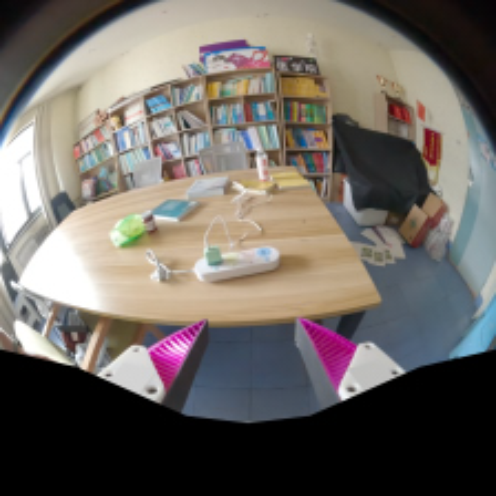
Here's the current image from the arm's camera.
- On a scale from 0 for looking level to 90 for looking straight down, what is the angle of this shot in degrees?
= 38
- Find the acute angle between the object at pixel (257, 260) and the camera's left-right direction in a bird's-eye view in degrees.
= 8
